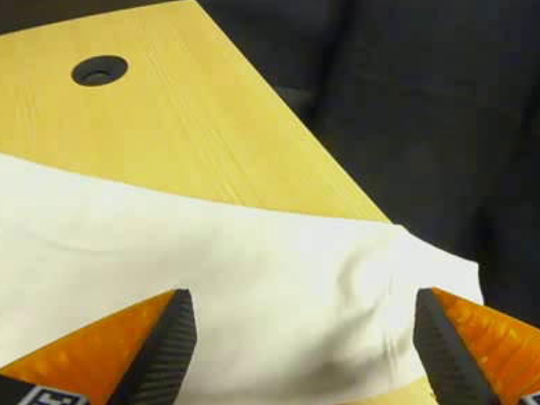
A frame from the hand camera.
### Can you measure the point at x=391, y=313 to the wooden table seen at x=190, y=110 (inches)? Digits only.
9.1

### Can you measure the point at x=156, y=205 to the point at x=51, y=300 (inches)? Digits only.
3.8

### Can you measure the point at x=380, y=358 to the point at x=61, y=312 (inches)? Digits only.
6.5

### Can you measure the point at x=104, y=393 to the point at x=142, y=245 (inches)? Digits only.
6.3

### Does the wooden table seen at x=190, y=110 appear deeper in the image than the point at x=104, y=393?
Yes

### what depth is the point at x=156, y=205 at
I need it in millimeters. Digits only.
272

